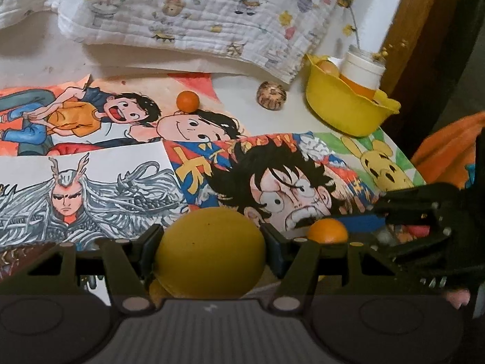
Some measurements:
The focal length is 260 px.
If the arm is centered on the large yellow fruit @ (208, 252) and needs to be centered on the white-lidded jar, does it move left or right in the camera view?
right
Which edge should a side-to-side scan start from, right or left, if the brown speckled fruit @ (271, 95) is meant to come after the white-lidded jar?
right
Cutting away the image from the top down, is the white-lidded jar gone before the large yellow fruit @ (208, 252)?
yes
If a fog effect that thickens with distance were added to this image, which of the brown speckled fruit @ (271, 95) or the large yellow fruit @ (208, 252) would stay more clearly visible?
the large yellow fruit
Assuming the large yellow fruit @ (208, 252) and the white-lidded jar were identical in real size, which would cover more pixels, the large yellow fruit @ (208, 252) or the white-lidded jar?
the large yellow fruit
